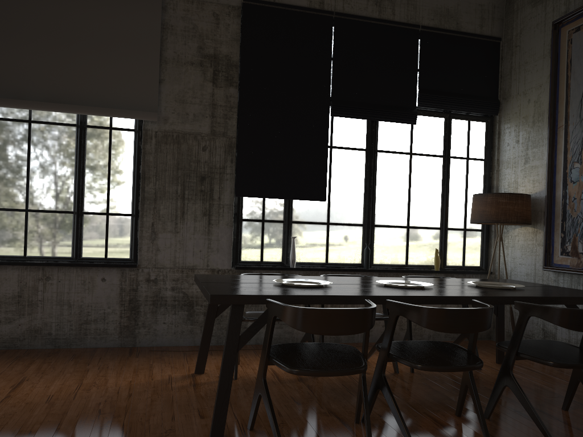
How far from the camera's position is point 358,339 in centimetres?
684

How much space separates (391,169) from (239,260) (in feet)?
8.11

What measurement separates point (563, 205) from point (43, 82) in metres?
6.28

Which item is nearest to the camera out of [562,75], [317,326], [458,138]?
[317,326]

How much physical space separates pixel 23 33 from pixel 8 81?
58 centimetres

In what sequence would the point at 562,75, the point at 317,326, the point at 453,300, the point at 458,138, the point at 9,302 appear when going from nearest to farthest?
1. the point at 317,326
2. the point at 453,300
3. the point at 9,302
4. the point at 562,75
5. the point at 458,138

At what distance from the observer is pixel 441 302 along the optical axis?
3.98m

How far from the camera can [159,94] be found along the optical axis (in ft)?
20.1

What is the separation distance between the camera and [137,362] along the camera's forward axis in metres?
5.43

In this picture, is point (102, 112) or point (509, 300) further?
point (102, 112)

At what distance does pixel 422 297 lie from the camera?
394 cm

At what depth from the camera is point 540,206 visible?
6.53 metres

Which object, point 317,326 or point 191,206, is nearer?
point 317,326

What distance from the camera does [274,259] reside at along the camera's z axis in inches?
261

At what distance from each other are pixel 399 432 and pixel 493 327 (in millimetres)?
4194

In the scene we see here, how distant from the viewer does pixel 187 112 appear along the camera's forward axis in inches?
245

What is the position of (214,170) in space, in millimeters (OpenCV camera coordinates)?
(-966, -807, 6321)

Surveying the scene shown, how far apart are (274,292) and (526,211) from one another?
4.08 m

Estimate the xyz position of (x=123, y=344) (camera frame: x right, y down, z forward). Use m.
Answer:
(-2.02, 1.32, 6.07)

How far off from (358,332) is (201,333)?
11.5 ft

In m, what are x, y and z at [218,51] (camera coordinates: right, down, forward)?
(-0.91, -2.30, 6.32)

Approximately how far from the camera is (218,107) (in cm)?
632

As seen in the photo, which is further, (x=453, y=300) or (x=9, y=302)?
(x=9, y=302)
